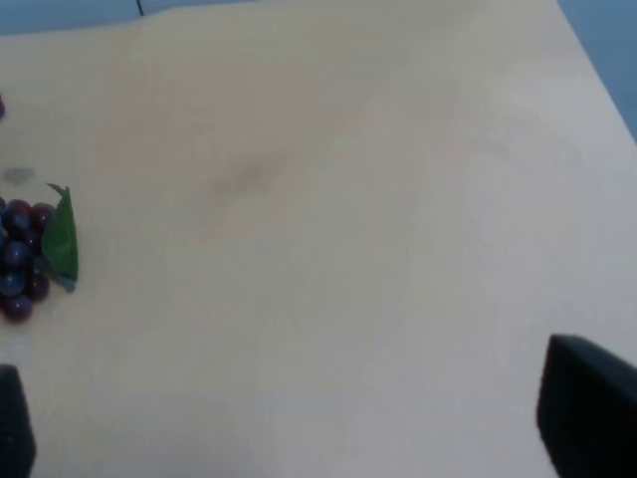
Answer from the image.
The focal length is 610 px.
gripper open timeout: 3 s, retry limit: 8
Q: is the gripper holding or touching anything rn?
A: no, nothing visible
Q: What distance separates the spot at pixel (595, 113) from the camera? [cm] Round it. Leave out the unit.
A: 52
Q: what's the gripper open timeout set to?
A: The gripper open timeout is 3 s.
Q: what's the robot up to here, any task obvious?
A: unclear, gripper is open over a mostly empty table
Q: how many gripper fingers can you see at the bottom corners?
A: There are two, one in each bottom corner.
